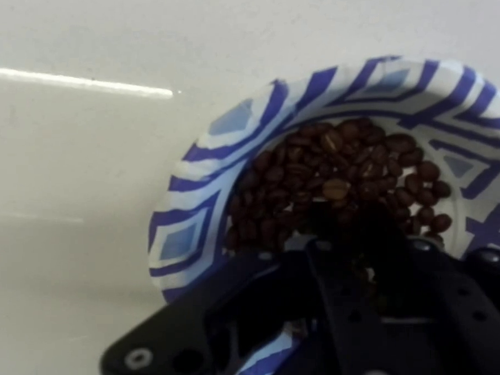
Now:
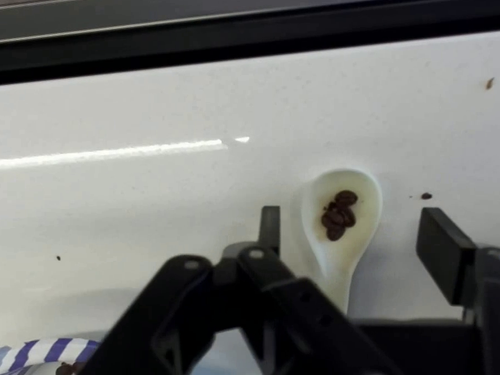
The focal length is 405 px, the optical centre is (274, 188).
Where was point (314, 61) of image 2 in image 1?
out of view
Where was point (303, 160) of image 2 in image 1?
out of view
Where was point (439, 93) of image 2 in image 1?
out of view
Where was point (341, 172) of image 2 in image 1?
out of view
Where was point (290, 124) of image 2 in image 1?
out of view
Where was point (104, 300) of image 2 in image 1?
out of view
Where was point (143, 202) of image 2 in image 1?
out of view
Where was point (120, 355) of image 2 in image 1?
on the gripper
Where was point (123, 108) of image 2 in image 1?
out of view
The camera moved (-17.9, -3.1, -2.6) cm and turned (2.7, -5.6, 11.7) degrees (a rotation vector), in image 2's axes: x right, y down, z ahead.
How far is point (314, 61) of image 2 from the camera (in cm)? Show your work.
In image 1: out of view, so can't triangulate
Depth ≈ 17.4 cm
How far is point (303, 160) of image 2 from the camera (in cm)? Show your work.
In image 1: out of view, so can't triangulate
Depth ≈ 18.6 cm
